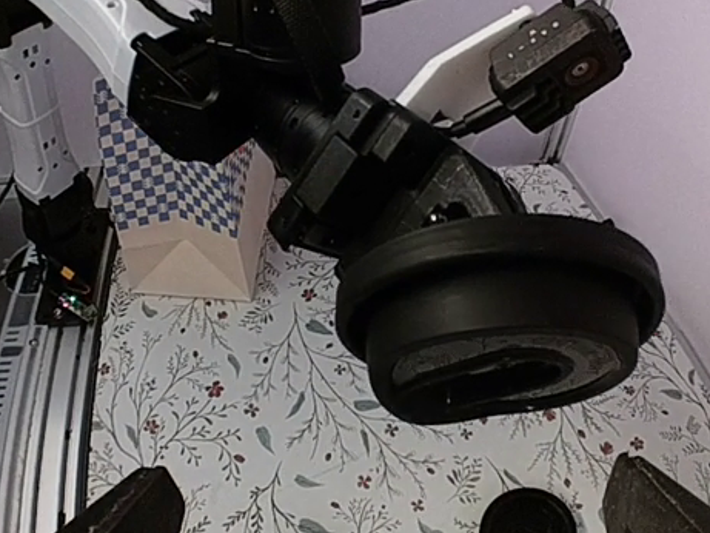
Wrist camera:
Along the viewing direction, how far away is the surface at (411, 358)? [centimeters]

Roughly 11.2 centimeters

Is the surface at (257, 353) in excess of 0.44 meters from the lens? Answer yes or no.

Yes

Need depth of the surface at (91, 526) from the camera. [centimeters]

Roughly 7.2 centimeters

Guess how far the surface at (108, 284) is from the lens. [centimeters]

Roughly 60.8 centimeters

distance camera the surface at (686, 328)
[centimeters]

Roughly 61.0 centimeters

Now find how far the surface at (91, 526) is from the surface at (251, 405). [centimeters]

Roughly 45.7 centimeters

